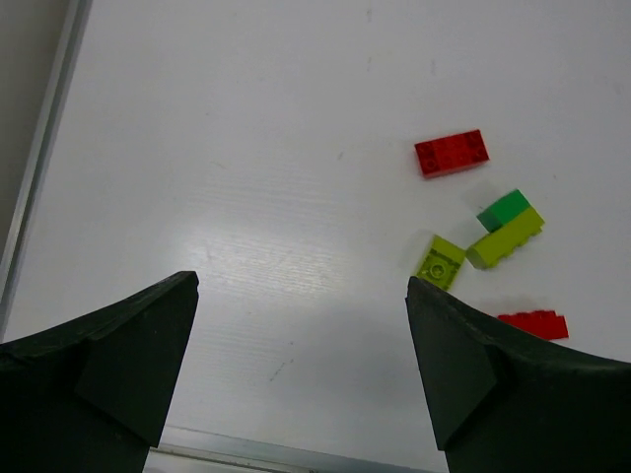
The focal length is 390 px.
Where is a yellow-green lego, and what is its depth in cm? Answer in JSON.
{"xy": [485, 253], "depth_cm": 32.8}
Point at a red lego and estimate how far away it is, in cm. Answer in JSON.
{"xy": [460, 152], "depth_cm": 35.4}
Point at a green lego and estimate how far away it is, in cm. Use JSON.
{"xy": [498, 214], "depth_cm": 33.3}
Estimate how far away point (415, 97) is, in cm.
38.4
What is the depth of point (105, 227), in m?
0.37
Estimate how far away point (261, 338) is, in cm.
35.3
